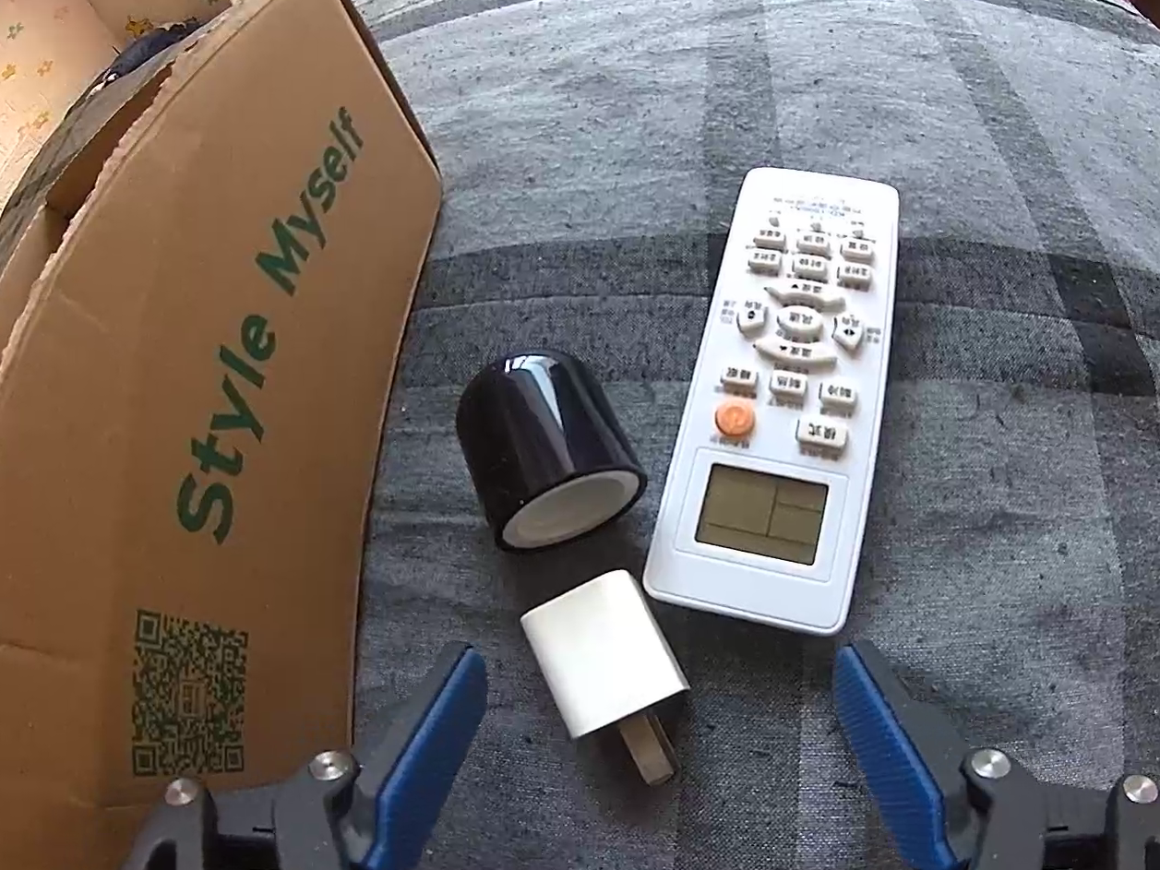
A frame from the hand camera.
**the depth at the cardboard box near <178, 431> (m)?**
0.080 m from the camera.

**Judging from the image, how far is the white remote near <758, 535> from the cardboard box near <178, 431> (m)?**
roughly 0.126 m

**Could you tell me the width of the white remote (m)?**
Roughly 0.046 m.

